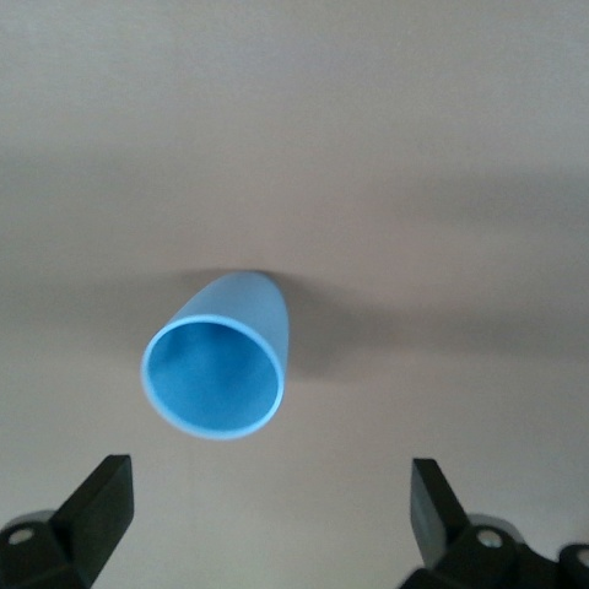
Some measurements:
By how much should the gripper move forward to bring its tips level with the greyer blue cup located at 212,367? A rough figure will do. 16 centimeters or so.
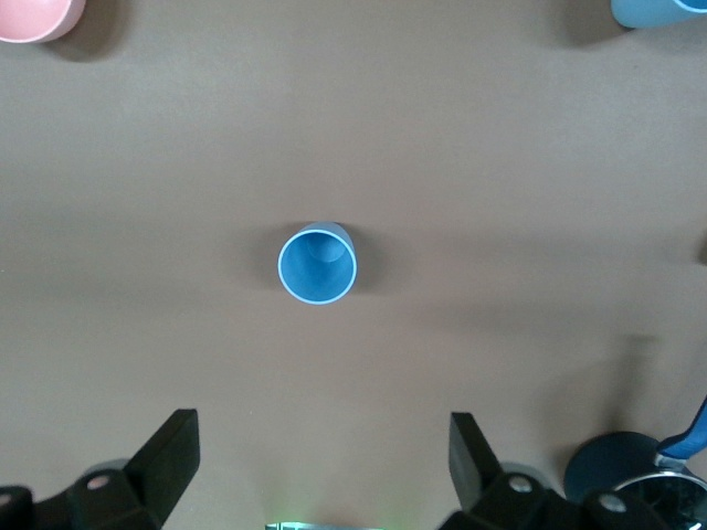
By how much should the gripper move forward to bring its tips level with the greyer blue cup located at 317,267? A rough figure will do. 35 centimeters or so.
